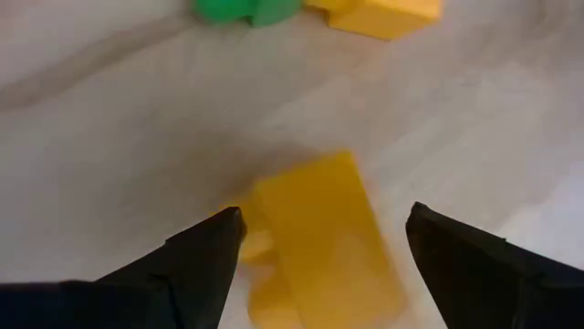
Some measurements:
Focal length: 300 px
deeper of point x=438, y=176 and point x=342, y=234: point x=438, y=176
camera range to point x=310, y=31 (millimeters): 121
depth gap point x=26, y=60 vs point x=480, y=291 (millimeters): 30
camera range to point x=114, y=38 (millimeters): 101
camera-to-point x=300, y=71 distance (millimeters): 123
